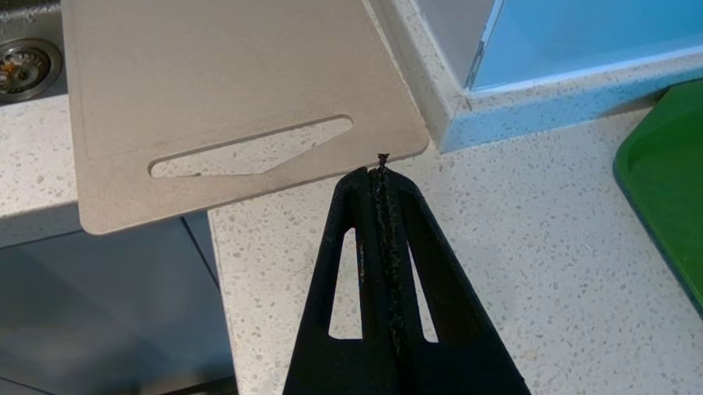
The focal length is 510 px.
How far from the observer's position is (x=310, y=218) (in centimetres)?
36.1

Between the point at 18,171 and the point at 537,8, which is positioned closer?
the point at 537,8

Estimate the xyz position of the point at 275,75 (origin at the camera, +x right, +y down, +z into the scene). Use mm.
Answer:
(-64, -101, 417)

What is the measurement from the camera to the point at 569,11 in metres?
0.317

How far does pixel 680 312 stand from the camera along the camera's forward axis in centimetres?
34.2

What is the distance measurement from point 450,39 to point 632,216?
0.188 meters

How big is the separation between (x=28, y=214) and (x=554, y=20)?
381mm

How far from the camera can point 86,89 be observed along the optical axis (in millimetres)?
402

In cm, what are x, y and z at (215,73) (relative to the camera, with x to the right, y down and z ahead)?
(-11.4, -10.3, 41.6)

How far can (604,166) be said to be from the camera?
405 mm

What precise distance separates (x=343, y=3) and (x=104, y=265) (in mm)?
326

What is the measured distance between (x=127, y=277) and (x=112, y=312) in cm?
10.3

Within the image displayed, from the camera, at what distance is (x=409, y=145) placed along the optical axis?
39.2 cm

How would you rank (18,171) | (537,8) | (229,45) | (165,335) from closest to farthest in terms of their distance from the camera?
(537,8) → (18,171) → (229,45) → (165,335)

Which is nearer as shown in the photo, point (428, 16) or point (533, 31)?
point (533, 31)

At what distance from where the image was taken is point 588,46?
0.355 metres

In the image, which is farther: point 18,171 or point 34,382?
point 34,382

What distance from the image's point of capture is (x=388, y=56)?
0.432 metres

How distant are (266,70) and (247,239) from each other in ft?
0.497

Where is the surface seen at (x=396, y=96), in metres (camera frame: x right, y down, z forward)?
(0.035, -0.081, 0.413)

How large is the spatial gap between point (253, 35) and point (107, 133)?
0.485 ft

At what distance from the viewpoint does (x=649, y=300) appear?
0.346 metres

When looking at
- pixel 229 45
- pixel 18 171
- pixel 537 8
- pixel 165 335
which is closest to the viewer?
pixel 537 8
